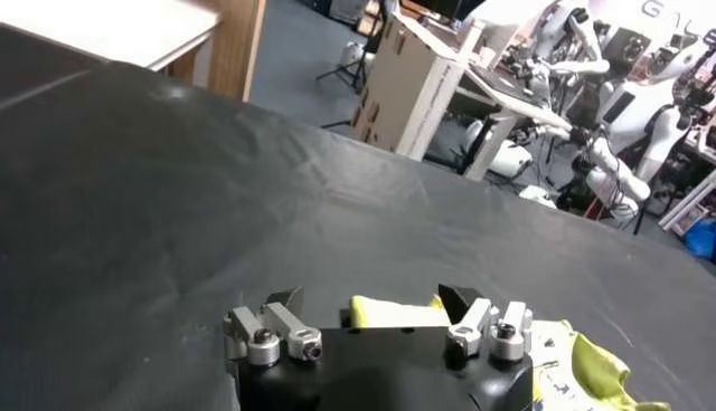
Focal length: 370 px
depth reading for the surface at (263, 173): 0.47 meters.
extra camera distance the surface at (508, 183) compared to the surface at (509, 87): 1.41 meters.
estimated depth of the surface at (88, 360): 0.24 meters.
